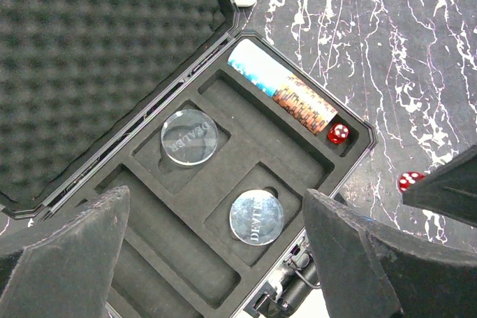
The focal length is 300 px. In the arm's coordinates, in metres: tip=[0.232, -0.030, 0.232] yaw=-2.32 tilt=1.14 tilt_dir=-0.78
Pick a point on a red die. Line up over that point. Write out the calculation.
Red die: pixel (339, 131)
Where the gripper would land: (206, 218)
Gap right in the image ≈ 0.151 m
Gap up in the image ≈ 0.099 m
Image right, in the arm's axes = (cos(yaw), sin(yaw)) = (cos(-2.32), sin(-2.32)) = (-0.681, -0.732)
Image up, in the arm's axes = (-sin(yaw), cos(yaw)) = (0.732, -0.681)
Move = gap right × image right + gap up × image up = 0.151 × (-0.681, -0.732) + 0.099 × (0.732, -0.681) = (-0.030, -0.178) m
New position = tip + move = (0.232, -0.030) + (-0.030, -0.178) = (0.202, -0.208) m
Length of the move = √((-0.030)² + (-0.178)²) = 0.181 m
Already lined up (within 0.02 m)? 0.181 ≥ 0.02, so no
